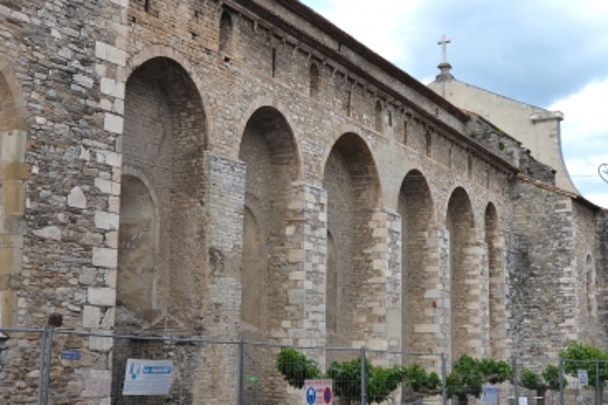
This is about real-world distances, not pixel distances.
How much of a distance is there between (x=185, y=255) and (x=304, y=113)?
16.6 ft

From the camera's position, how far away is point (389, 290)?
2305 centimetres

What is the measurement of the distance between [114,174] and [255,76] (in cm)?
577

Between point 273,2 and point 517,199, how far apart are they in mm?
17890

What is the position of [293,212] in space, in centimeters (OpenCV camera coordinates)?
(-24, 21, 1921)

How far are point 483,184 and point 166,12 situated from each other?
61.8 feet

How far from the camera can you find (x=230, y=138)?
55.0 feet

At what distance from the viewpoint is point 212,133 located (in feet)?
53.2

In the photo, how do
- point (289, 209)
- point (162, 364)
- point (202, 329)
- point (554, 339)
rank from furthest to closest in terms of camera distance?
point (554, 339), point (289, 209), point (202, 329), point (162, 364)

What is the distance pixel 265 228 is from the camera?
1946 centimetres

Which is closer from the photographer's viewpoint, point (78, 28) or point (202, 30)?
point (78, 28)

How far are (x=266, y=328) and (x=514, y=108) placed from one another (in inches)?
1100

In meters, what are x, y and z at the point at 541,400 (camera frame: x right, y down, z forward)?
(7.28, 6.09, 28.05)

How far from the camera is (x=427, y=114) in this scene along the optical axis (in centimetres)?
2575

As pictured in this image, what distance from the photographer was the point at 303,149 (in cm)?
1942

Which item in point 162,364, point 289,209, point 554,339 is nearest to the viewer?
point 162,364

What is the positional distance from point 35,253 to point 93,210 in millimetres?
1182

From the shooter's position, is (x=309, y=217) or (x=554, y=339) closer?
(x=309, y=217)

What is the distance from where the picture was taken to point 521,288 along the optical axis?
34491mm

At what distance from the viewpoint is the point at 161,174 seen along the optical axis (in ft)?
53.1

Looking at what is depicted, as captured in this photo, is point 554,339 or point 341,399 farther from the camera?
point 554,339

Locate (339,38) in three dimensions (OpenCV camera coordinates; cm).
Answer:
(90, -419, 2262)

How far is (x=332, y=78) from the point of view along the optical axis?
825 inches
